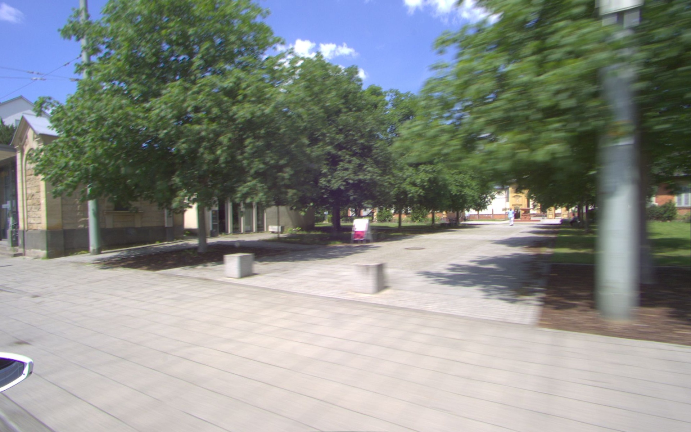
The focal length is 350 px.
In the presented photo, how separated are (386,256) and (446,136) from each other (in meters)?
6.09

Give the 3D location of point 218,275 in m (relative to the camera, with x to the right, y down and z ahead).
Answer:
(-3.05, 1.23, 8.51)

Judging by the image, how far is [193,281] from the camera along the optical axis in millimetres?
7818

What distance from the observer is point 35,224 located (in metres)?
14.2

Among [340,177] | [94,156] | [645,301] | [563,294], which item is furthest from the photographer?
[340,177]

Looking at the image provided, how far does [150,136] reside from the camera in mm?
9658

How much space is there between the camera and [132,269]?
32.4ft

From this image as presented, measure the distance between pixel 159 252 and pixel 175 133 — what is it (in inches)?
271

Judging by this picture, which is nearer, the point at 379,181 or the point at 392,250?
the point at 392,250

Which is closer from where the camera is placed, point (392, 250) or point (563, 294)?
point (563, 294)

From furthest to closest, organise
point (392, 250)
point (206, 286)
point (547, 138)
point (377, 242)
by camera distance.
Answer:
point (377, 242)
point (392, 250)
point (206, 286)
point (547, 138)

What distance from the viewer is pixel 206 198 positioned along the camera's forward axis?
9904 mm

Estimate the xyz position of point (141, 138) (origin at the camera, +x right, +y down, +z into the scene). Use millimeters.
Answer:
(-5861, -2313, 10139)

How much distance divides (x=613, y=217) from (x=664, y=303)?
1817mm

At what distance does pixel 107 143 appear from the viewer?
28.9 feet

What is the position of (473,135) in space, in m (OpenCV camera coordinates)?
(2.17, -1.42, 6.03)

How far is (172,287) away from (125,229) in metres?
10.3

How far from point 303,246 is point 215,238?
21.2 ft

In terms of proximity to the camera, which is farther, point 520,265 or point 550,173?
point 520,265

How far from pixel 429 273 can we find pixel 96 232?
13010mm

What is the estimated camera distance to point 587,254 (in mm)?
11030

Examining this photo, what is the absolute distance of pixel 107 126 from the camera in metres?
8.63

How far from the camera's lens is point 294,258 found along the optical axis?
11.4 metres
